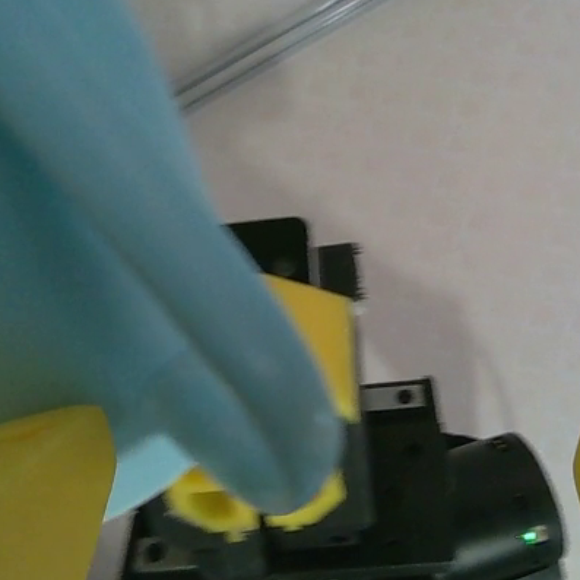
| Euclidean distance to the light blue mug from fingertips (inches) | 2.1 |
